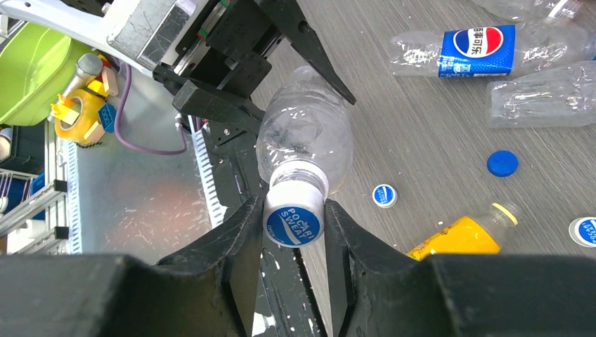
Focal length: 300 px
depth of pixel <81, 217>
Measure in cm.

Depth: 66.4 cm.

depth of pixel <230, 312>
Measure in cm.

Depth: 7.9 cm.

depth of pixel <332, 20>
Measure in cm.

Depth: 51.2 cm.

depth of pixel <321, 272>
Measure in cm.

Depth: 42.1 cm.

